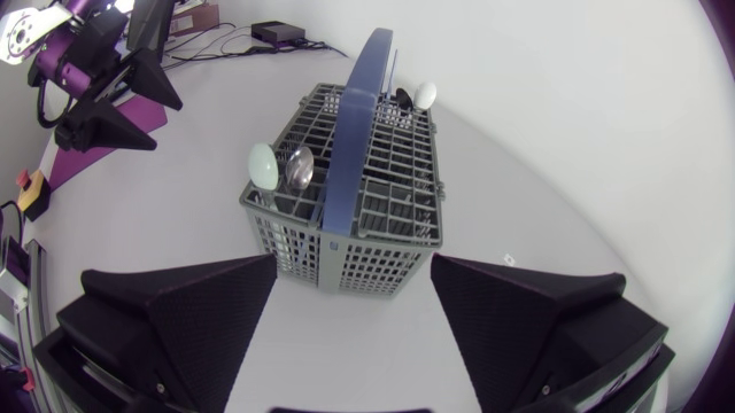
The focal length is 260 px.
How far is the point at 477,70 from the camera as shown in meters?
0.49

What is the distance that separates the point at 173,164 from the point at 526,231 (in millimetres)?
579

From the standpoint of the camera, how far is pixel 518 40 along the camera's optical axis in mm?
384

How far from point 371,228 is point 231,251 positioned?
18.4 centimetres

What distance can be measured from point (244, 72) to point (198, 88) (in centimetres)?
13.4

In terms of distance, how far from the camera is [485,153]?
485 millimetres

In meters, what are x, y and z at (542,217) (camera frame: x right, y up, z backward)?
(0.335, -0.044, -0.385)

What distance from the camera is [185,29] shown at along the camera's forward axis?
1313mm

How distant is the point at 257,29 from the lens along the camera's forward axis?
0.80 m

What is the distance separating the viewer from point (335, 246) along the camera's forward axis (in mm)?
181

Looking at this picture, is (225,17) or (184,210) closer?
(184,210)

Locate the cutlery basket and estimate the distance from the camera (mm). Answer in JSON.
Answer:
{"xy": [391, 252], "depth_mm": 185}

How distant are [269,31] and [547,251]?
99.5 cm

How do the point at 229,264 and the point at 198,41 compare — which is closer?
the point at 229,264

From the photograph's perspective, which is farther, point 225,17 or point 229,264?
point 225,17

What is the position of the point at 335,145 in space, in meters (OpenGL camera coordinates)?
(-0.011, 0.024, -0.129)

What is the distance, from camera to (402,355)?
220 mm

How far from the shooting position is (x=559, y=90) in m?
0.37
